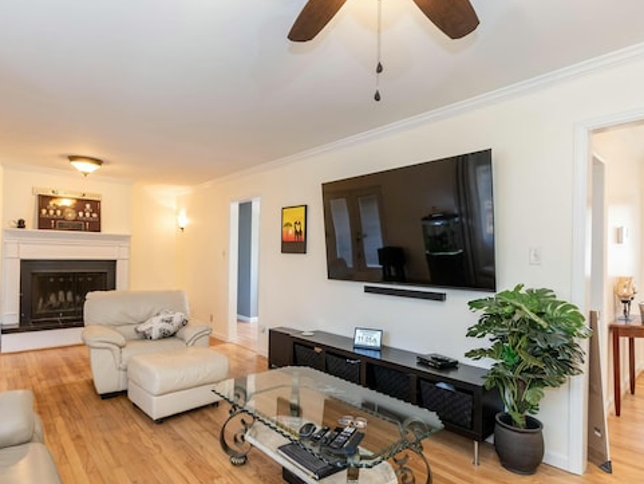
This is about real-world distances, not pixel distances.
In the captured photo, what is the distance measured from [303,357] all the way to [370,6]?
2.97 metres

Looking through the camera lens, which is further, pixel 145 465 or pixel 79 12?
pixel 145 465

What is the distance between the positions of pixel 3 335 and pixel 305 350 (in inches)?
161

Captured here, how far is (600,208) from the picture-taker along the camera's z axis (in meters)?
3.12

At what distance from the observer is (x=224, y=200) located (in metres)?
5.84

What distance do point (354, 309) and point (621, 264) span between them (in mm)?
2599

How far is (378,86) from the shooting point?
2692 millimetres

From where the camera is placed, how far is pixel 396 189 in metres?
3.26

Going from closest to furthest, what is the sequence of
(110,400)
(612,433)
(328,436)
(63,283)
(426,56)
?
(328,436), (426,56), (612,433), (110,400), (63,283)

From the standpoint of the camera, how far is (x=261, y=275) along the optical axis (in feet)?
16.7

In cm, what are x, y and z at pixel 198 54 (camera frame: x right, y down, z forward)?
(-72, -109, 232)

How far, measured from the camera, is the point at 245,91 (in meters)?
2.82

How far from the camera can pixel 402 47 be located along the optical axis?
2220 mm

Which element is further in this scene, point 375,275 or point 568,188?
point 375,275

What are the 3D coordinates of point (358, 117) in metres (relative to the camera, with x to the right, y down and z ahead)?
(0.30, -1.04, 3.30)

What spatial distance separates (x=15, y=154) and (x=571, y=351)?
5.93 meters

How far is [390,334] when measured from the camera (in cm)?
346

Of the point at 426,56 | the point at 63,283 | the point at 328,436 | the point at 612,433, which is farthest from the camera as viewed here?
the point at 63,283

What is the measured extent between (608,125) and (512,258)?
0.96 metres

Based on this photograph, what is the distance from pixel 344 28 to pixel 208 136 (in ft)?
7.16

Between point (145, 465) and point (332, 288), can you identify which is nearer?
point (145, 465)

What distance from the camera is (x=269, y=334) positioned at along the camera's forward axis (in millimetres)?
4196

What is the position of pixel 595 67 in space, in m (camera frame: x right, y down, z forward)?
(1.62, -1.03, 2.33)
